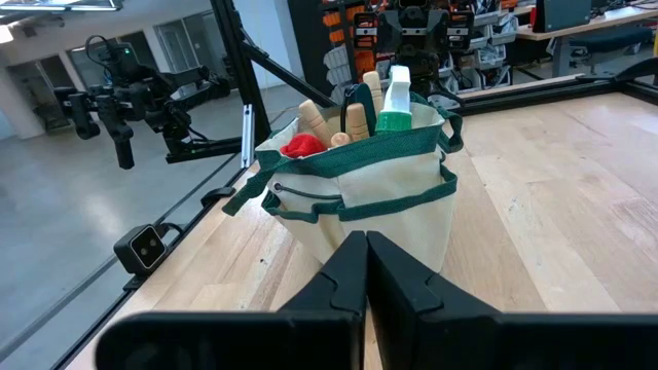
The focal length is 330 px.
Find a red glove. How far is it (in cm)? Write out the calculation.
Position in the image: (304, 145)
Opposite edges: (281, 148), (319, 141)
Apparent size = sqrt((319 - 281)^2 + (148 - 141)^2) = 39 px
True size ≈ 3.7 cm
Depth = focal length * true size / apparent size = 330 * 3.7 / 39 = 31.3 cm
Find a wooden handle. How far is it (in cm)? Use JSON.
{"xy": [357, 122], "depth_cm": 31.0}
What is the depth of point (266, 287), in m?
0.348
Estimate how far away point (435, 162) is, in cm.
26.0
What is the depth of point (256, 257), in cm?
40.0
